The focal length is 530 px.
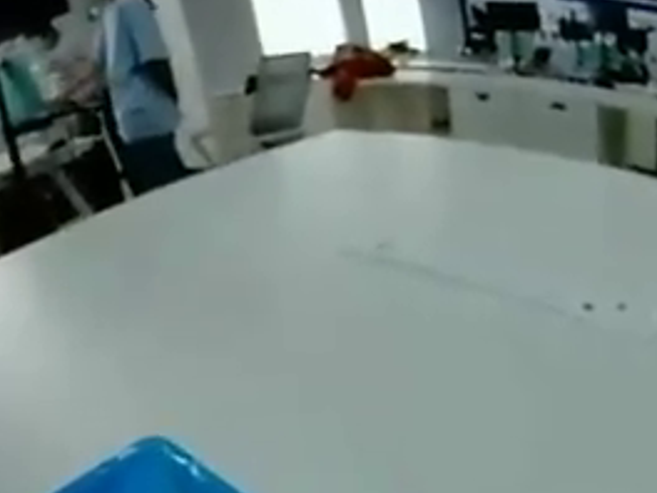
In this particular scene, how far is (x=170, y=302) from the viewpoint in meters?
0.429

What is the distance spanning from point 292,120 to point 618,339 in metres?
1.877

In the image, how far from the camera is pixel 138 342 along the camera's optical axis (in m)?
0.372

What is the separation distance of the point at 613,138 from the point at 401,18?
3.922m

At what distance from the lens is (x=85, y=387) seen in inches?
12.62

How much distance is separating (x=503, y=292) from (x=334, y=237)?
18.8 centimetres

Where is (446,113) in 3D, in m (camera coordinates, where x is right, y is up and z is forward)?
(0.661, 0.750, 2.794)

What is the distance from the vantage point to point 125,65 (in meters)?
1.723

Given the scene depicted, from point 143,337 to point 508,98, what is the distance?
7.736 feet

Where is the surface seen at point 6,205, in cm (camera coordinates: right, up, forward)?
(-151.4, 28.3, 221.3)

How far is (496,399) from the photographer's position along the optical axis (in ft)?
0.935

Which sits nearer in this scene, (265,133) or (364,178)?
(364,178)

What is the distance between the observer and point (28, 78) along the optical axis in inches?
60.17

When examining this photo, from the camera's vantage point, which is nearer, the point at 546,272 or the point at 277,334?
the point at 277,334

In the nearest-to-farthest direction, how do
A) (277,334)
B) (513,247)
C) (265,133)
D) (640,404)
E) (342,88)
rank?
1. (640,404)
2. (277,334)
3. (513,247)
4. (265,133)
5. (342,88)

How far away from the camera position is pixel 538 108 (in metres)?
2.278

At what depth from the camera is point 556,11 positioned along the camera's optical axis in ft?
14.364

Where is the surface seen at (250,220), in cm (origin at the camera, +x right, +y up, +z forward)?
(-9.0, 3.1, 61.7)

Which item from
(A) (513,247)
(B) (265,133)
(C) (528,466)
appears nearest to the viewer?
(C) (528,466)

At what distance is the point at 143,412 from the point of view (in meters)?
0.290

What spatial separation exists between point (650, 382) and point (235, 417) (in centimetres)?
26.9

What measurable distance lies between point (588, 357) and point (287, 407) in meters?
0.204

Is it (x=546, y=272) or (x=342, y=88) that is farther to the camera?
(x=342, y=88)
